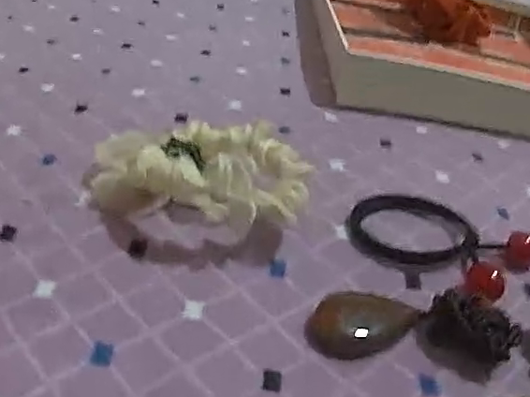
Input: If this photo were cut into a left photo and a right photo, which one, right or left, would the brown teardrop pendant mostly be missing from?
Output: left
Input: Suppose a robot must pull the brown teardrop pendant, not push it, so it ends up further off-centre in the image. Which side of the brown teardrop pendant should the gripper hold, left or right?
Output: right
